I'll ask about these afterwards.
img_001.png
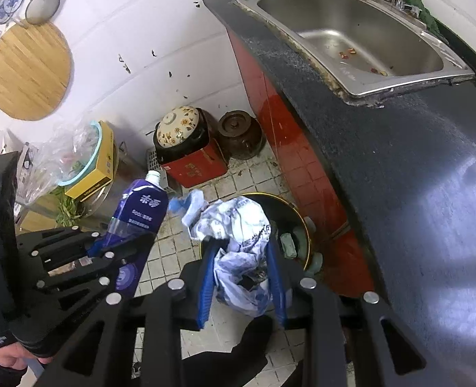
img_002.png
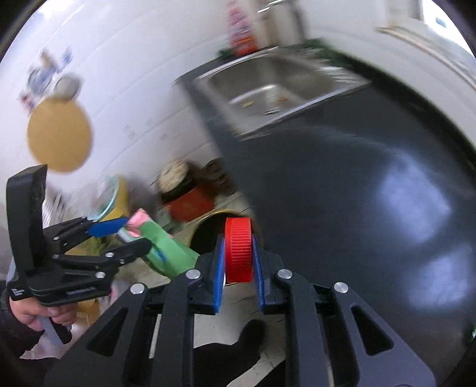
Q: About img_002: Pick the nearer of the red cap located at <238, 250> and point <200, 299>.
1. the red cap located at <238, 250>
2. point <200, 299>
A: 2.
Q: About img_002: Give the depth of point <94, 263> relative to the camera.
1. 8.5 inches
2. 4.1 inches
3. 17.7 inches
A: 2.
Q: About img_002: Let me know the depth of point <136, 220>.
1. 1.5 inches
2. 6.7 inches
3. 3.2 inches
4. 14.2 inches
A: 2.
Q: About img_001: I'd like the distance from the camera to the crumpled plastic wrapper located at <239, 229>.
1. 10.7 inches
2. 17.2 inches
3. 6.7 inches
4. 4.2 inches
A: 4.
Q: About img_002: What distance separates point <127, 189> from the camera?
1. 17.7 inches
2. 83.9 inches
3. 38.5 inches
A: 3.
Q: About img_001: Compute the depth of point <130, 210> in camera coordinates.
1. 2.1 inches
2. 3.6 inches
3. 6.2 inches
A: 3.
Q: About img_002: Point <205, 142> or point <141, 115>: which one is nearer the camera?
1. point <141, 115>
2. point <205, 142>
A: 1.
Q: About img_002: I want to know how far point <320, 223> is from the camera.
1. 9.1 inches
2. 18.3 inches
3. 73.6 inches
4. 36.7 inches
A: 1.
